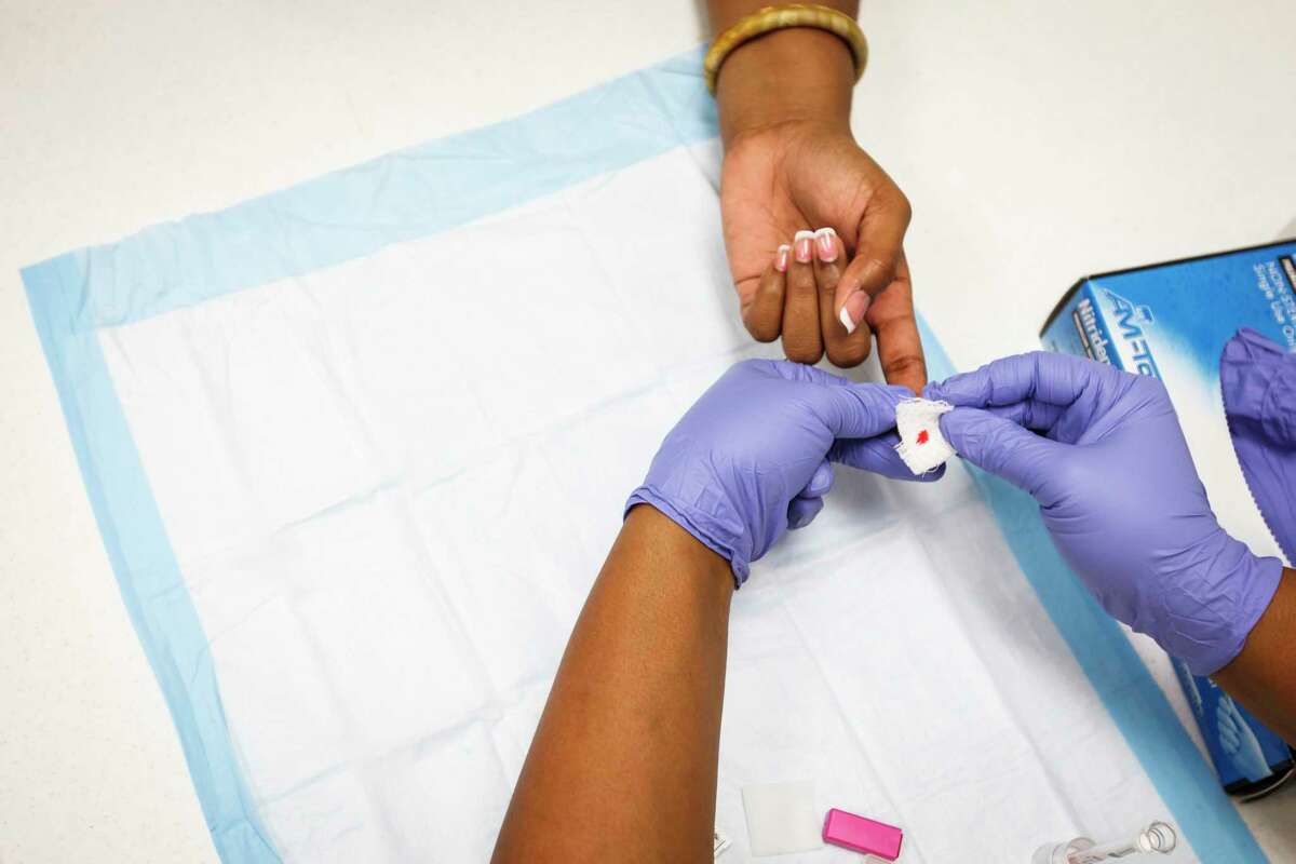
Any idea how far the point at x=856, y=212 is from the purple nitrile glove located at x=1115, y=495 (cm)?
Approximately 19.5 cm.
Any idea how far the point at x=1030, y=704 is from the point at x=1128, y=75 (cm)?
Approximately 44.2 cm.
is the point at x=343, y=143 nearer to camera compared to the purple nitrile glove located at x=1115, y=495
No.
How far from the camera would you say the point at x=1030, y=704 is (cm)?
Approximately 53.4 cm.
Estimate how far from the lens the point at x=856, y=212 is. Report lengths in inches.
Approximately 21.9 in.
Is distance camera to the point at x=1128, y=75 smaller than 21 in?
No.
